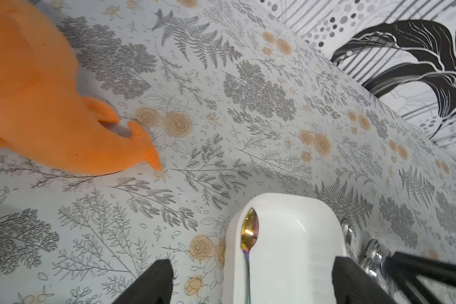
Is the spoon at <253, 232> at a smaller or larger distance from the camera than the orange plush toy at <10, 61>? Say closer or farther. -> farther
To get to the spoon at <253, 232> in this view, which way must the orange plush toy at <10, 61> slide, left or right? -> right
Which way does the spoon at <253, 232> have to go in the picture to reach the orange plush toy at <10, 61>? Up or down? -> up
